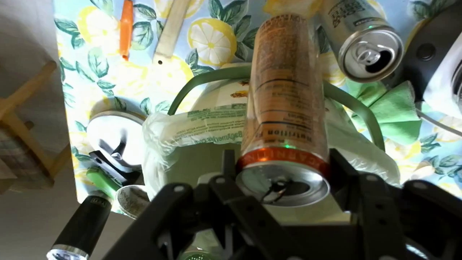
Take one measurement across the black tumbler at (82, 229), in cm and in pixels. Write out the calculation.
Actual span: about 8.2 cm
Edge pixels: (69, 221), (97, 240)
Span in the image = sqrt((97 - 69)^2 + (240 - 221)^2) = 34 px
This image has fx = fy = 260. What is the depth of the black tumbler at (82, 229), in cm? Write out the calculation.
Distance from the camera = focal length * actual span / span in the image = 260 * 8.2 / 34 = 62.7 cm
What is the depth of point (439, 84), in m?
0.364
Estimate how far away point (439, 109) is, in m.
0.398
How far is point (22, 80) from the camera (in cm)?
137.8
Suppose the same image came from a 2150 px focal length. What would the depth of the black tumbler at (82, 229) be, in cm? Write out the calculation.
Distance from the camera = focal length * actual span / span in the image = 2150 * 8.2 / 34 = 518.5 cm
